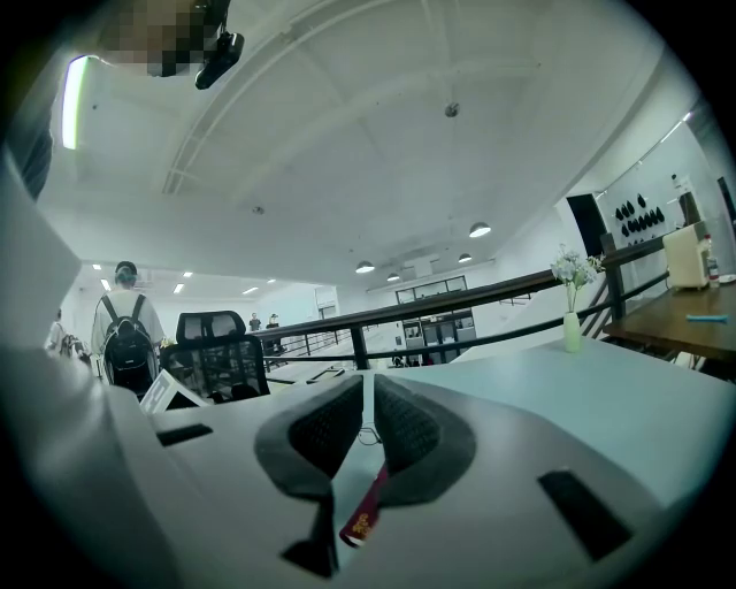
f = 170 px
Prompt: Given the point at column 452, row 207 and the point at column 483, row 396, return the one closer to the camera.
Response: the point at column 483, row 396

Prompt: Tell me the distance from the viewpoint to the point at column 474, row 211.
Response: 3.97 metres

Prompt: Estimate, in the real 3D scene, the distance from the point at column 215, row 238 to the point at column 483, row 396.
Response: 3.61 metres

